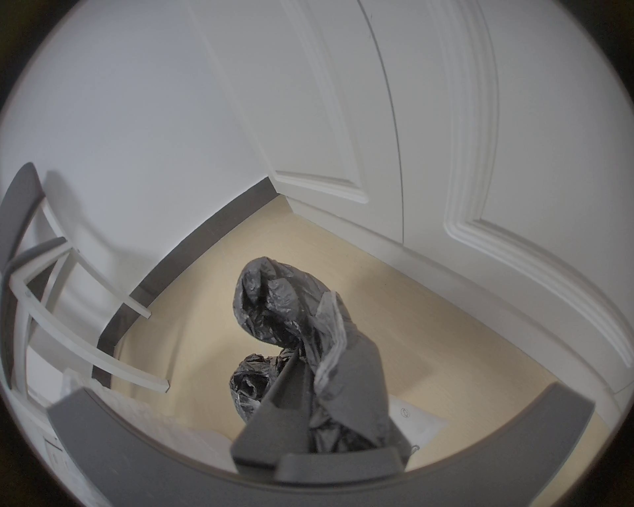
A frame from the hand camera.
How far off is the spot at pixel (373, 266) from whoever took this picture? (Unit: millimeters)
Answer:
309 mm.
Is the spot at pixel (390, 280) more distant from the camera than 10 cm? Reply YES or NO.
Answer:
YES.
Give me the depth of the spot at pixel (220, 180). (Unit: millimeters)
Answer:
545 mm.
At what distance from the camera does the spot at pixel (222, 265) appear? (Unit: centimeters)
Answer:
49.9 cm.
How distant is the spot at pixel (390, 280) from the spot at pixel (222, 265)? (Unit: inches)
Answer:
18.8 in.
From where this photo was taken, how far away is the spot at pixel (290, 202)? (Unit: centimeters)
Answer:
49.6 cm.
